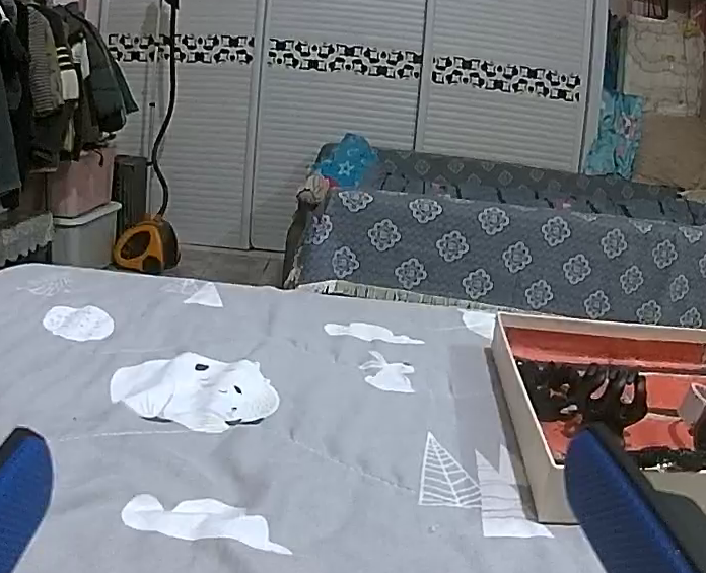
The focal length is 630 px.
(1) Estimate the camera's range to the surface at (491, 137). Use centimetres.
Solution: The depth is 351.2 centimetres.
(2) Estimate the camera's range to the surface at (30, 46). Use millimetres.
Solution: Close to 1871 millimetres.
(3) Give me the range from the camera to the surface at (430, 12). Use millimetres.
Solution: Looks like 3325 millimetres.
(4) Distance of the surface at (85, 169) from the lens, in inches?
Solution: 107.2 inches, roughly.
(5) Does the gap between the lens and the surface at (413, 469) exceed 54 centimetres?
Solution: nope
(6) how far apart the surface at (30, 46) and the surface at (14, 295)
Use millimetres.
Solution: 1826 millimetres
